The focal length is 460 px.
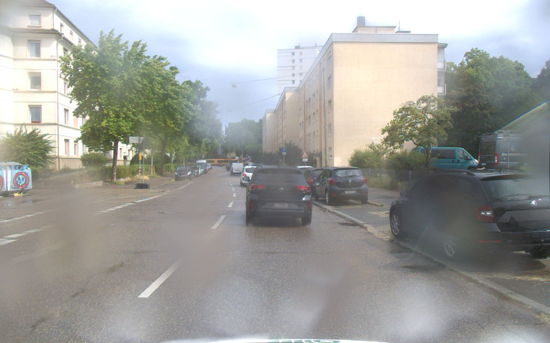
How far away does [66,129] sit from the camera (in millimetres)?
47937

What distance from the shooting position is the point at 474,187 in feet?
24.2

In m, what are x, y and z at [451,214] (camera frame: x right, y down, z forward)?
(2.81, 0.72, 7.57)

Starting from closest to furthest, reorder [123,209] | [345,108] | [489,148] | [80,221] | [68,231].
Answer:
1. [68,231]
2. [80,221]
3. [123,209]
4. [489,148]
5. [345,108]

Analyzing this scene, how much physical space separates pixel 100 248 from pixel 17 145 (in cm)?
2705

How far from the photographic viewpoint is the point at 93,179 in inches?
1270

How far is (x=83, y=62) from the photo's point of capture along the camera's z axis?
3450 cm

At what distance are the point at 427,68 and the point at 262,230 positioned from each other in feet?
159

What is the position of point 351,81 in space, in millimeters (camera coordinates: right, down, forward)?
(8340, -9787, 53962)

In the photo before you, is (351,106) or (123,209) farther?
(351,106)

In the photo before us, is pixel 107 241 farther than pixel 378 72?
No

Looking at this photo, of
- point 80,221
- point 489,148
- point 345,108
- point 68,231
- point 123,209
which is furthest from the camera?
point 345,108

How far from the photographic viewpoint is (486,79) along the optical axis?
56140 mm

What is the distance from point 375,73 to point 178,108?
2777 centimetres

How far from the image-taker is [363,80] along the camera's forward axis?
54.0 m

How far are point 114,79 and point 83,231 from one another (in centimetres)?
2413

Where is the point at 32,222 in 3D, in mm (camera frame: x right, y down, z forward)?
(-6817, 1411, 12748)

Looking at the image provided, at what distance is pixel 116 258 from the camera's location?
771 centimetres

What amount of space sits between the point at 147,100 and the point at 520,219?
104 ft

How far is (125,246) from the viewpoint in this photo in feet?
28.9

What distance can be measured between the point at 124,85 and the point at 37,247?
28.1 metres

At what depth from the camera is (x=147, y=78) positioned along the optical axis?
33507 millimetres

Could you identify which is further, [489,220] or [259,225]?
[259,225]
